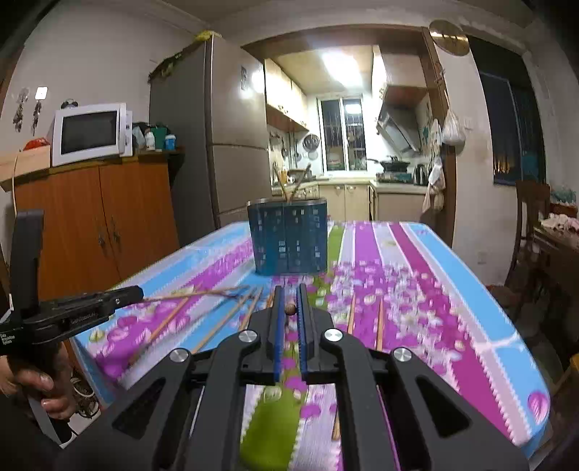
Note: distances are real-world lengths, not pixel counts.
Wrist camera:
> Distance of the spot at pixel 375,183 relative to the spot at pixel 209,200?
~174.0 centimeters.
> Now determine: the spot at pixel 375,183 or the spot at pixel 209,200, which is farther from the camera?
The spot at pixel 375,183.
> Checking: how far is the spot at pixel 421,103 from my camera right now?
~158.9 centimeters.
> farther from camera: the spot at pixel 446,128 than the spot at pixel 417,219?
No.
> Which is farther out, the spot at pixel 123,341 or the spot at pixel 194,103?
The spot at pixel 194,103.
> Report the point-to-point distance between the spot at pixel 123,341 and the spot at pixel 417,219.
~192.2 centimeters.
